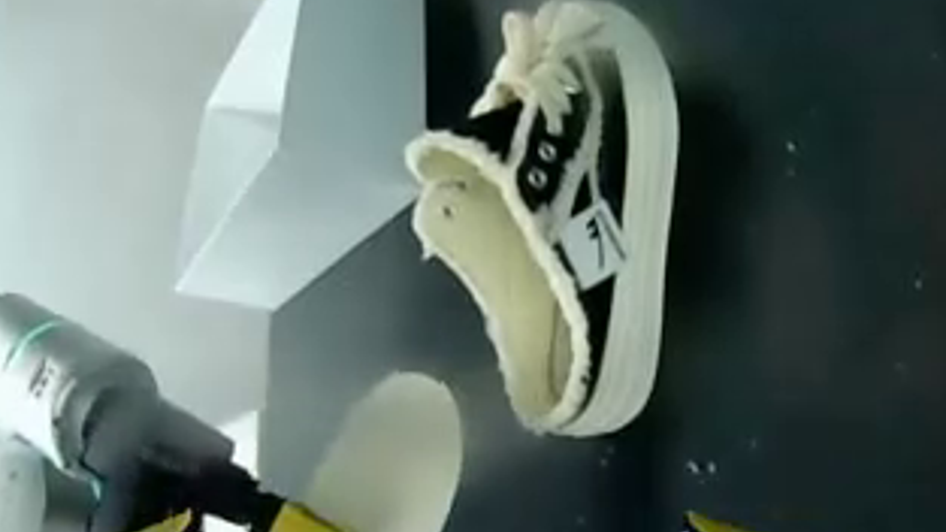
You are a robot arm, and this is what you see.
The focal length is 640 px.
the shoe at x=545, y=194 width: 139 mm
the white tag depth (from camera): 303 mm
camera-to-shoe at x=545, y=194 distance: 293 mm
